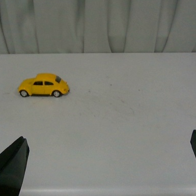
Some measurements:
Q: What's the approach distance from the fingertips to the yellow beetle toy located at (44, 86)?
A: 323 millimeters.
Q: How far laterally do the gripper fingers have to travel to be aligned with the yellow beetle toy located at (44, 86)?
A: Left: 99 millimeters.
